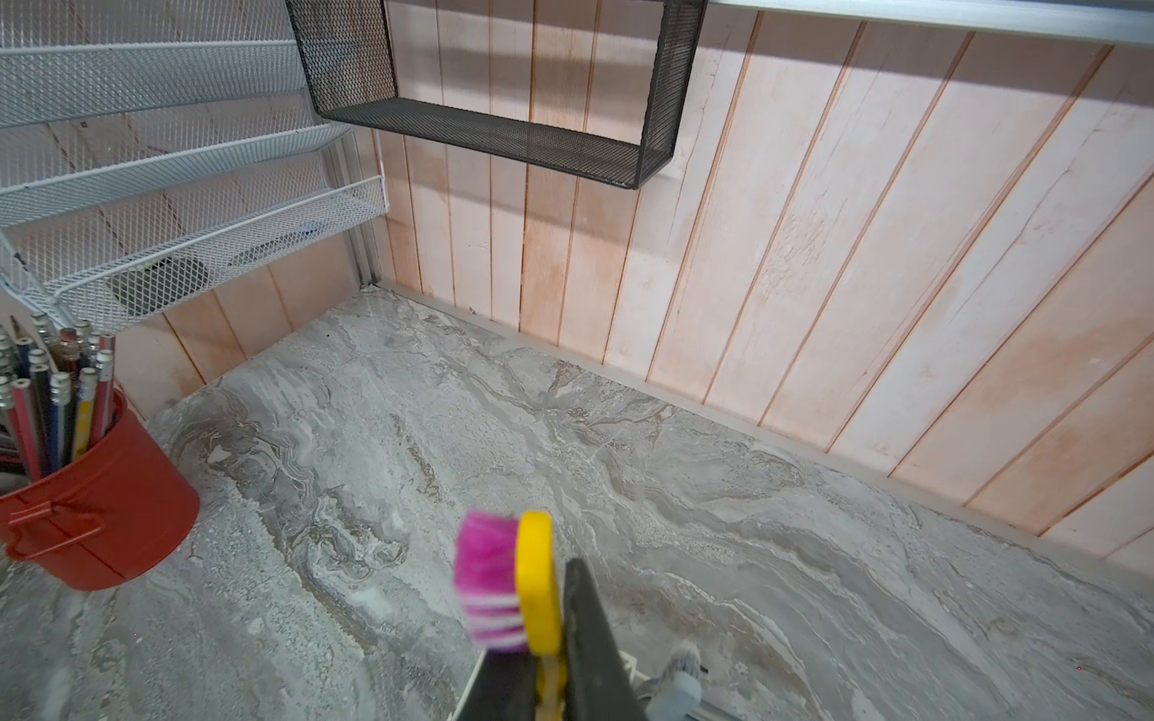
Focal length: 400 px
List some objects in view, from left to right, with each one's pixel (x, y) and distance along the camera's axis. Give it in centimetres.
1. pencil: [88, 376]; 25.4 cm
2. pencil: [90, 345]; 26.1 cm
3. pencil: [103, 404]; 27.1 cm
4. red metal bucket: [106, 518]; 28.8 cm
5. white mesh rack: [115, 266]; 33.8 cm

